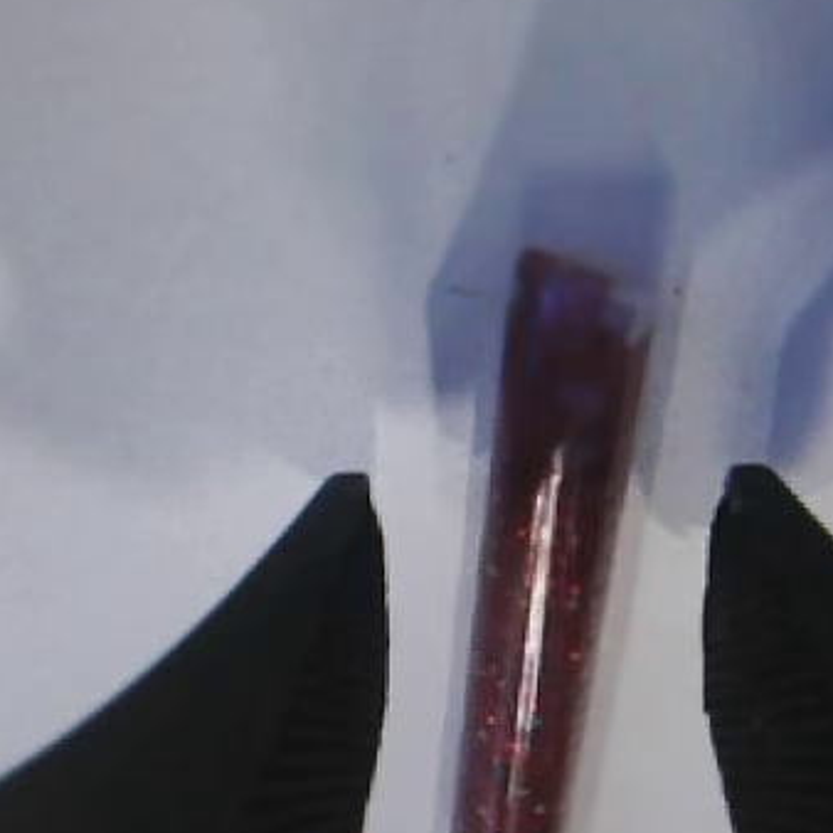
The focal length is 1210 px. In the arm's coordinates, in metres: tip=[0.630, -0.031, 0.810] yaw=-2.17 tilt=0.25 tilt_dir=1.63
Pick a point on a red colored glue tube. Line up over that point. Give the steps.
Red colored glue tube: at (575, 329)
Where the gripper would land: (537, 505)
Offset right in the picture ≈ 0.003 m
Offset up in the picture ≈ 0.020 m
Picture right, in the arm's axes = (cos(yaw), sin(yaw)) = (cos(-2.17), sin(-2.17)) = (-0.564, -0.826)
Picture up, in the arm's axes = (-sin(yaw), cos(yaw)) = (0.826, -0.564)
Move = offset right × picture right + offset up × picture up = 0.003 × (-0.564, -0.826) + 0.020 × (0.826, -0.564) = (0.015, -0.014) m
Target = tip + move = (0.630, -0.031) + (0.015, -0.014) = (0.645, -0.045) m
Distance to move = √(0.015² + (-0.014)²) = 0.021 m
Lined up before the move (within 0.02 m)? 0.021 ≥ 0.02, so no
